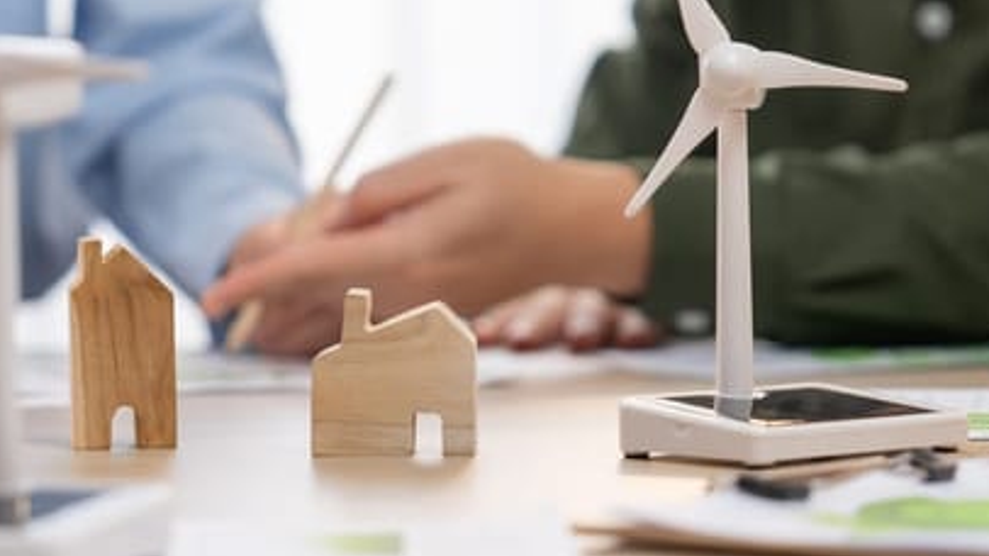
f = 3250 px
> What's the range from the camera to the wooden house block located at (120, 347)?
111.8 centimeters.
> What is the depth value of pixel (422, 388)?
Maybe 108.8 centimeters.
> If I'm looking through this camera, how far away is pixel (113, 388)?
That's 111.9 centimeters.
